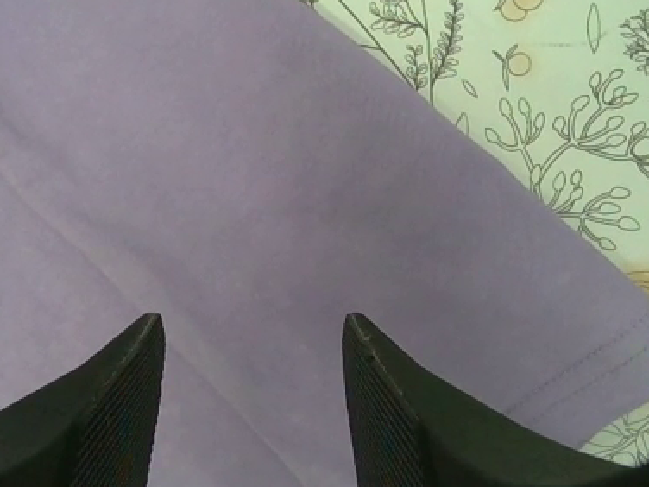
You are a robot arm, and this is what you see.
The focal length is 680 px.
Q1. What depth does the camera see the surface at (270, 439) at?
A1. Somewhere near 22.9 cm.

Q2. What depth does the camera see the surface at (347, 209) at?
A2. Somewhere near 21.9 cm.

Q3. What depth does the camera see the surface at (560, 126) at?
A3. Somewhere near 21.1 cm.

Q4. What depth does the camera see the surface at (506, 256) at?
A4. Somewhere near 21.2 cm.

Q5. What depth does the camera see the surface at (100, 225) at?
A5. Somewhere near 22.8 cm.

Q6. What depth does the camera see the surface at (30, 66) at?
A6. Somewhere near 22.6 cm.

